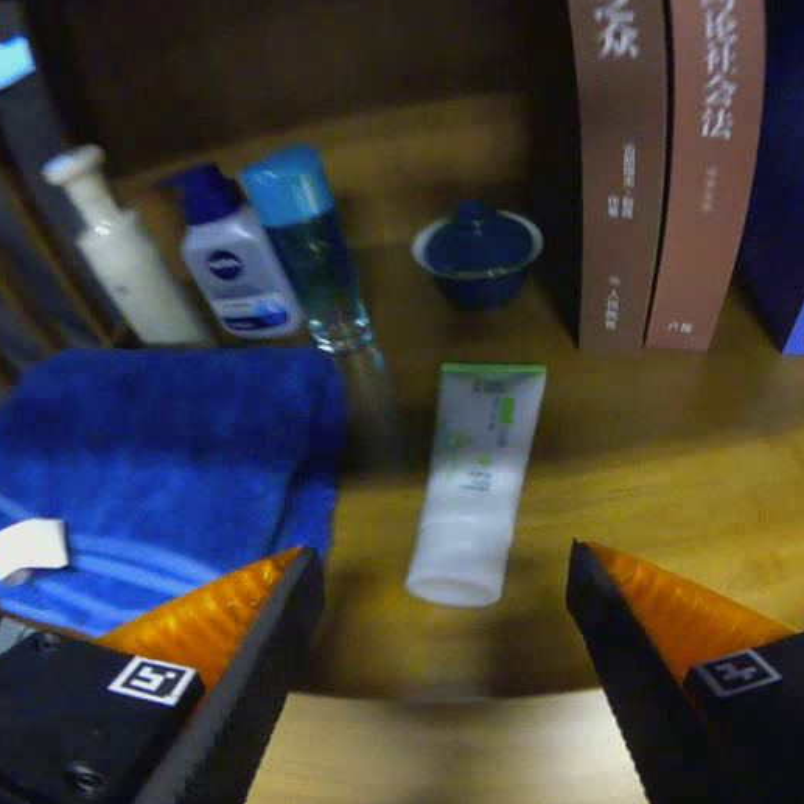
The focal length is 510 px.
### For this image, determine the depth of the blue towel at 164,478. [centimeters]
17.5 cm

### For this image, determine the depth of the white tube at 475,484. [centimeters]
21.8 cm

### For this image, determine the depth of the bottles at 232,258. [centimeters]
27.4 cm

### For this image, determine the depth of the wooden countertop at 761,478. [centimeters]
20.1 cm

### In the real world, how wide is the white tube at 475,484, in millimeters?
42 mm

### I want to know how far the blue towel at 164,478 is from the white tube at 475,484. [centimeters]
13.2 cm

